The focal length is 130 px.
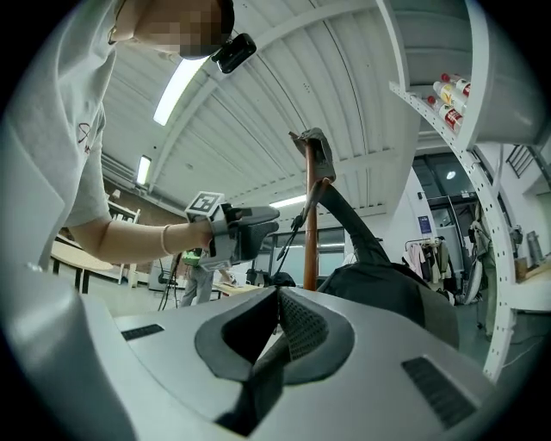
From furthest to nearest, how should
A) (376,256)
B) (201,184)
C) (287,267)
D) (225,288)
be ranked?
1. (287,267)
2. (201,184)
3. (225,288)
4. (376,256)

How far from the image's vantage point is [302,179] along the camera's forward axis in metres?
2.328

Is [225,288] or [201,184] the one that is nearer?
[225,288]

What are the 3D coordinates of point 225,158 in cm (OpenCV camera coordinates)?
(-97.1, -117.5, 218.7)

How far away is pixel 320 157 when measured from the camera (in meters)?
0.503

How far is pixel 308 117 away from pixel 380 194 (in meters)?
2.423

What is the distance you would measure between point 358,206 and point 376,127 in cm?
226.0

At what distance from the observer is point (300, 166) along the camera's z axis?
2253mm

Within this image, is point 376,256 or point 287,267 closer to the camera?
point 376,256

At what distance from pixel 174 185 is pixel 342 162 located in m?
4.099

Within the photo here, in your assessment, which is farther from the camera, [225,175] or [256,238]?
[225,175]

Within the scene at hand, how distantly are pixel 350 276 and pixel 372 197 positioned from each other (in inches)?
133.97

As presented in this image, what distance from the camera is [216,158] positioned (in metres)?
2.170

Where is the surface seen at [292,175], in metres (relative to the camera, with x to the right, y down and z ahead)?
(0.296, -0.925, 2.477)

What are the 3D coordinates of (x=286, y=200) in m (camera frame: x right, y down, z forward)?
(0.184, -0.448, 2.645)

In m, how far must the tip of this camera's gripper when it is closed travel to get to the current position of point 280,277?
2.896

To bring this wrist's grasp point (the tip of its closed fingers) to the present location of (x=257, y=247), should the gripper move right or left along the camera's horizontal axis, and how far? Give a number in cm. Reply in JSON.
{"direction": "left", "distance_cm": 3.6}

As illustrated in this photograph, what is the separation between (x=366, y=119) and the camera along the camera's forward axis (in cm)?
124.4

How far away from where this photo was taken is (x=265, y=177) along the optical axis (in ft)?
8.499

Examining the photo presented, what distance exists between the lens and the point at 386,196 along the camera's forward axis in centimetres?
259.8

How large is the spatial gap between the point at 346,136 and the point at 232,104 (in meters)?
1.623

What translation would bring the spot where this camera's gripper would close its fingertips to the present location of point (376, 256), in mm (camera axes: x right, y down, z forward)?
(220, 20, 128)

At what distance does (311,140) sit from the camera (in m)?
0.477

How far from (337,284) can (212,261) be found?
233 millimetres

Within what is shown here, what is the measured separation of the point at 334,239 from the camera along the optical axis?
3810 mm

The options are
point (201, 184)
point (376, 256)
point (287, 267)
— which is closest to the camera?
point (376, 256)

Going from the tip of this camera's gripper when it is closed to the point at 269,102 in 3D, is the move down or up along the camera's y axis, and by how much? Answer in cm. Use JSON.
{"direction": "up", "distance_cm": 153.4}
